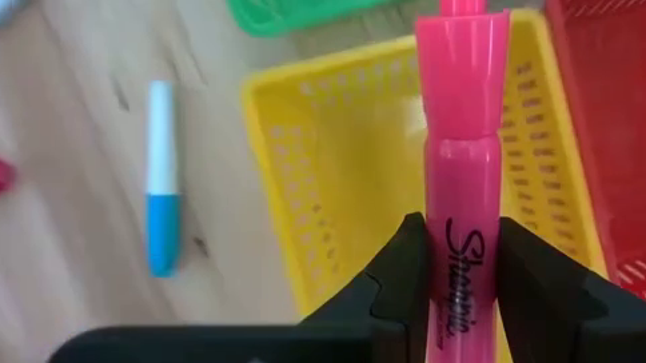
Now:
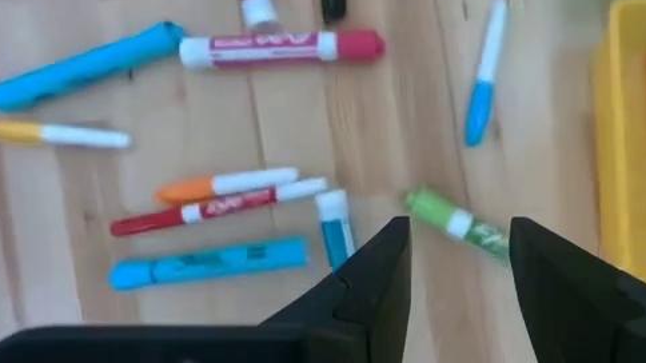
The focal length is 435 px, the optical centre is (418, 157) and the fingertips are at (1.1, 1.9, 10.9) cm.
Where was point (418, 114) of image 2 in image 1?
[86, 247]
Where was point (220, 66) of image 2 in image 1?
out of view
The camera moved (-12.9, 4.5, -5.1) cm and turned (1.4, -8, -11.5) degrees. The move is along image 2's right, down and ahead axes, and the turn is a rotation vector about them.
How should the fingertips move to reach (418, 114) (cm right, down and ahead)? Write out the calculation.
Match in image 1: (86, 247)
Lens distortion: small
With the camera's turn undone = (86, 247) rotated by (-1.4, 8, 11.5) degrees = (161, 193)
Shift in x = 161 − 418 = -257 px
Pixels from centre = 161 − 418 = -257 px
Depth = (focal length × move right − pixels from centre × move ahead) / shift = (435 × (-12.9) − (-257) × (-5.1)) / (-257) = (-5611.5 − 1310.7) / (-257) = -6922.2 / (-257) = 26.9 cm
Right of the camera = (x − centre x) × depth / focal length = (418 − 418) × 26.9 / 435 = 0.0 cm
Down from the camera = (y − centre y) × depth / focal length = (114 − 157) × 26.9 / 435 = -2.7 cm
From the fingertips = (right, down, depth) − fingertips = (0.0, -2.7, 26.9) − (1.1, 1.9, 10.9) = (-1.1, -4.6, 16.0) cm
Between the fingers? no
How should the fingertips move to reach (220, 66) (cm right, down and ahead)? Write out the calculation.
Match in image 1: out of view, so can't triangulate
Estimated depth ≈ 26.0 cm
Right of the camera = (x − centre x) × depth / focal length = (220 − 418) × 26.0 / 435 = -11.8 cm
Down from the camera = (y − centre y) × depth / focal length = (66 − 157) × 26.0 / 435 = -5.4 cm
From the fingertips = (right, down, depth) − fingertips = (-11.8, -5.4, 26.0) − (1.1, 1.9, 10.9) = (-12.9, -7.3, 15.1) cm
Between the fingers? no
